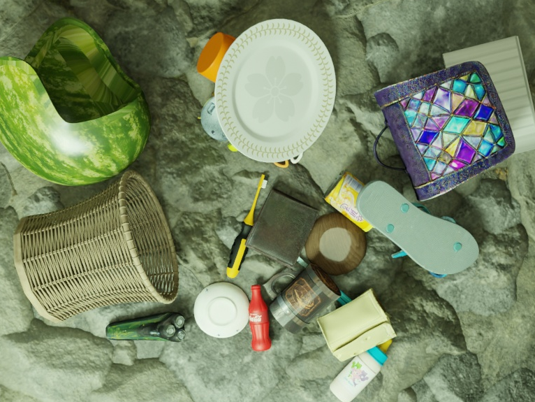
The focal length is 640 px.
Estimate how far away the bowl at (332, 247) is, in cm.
117.4
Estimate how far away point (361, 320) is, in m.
1.10
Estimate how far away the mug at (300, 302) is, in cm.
115.3
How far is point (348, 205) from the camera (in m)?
1.12
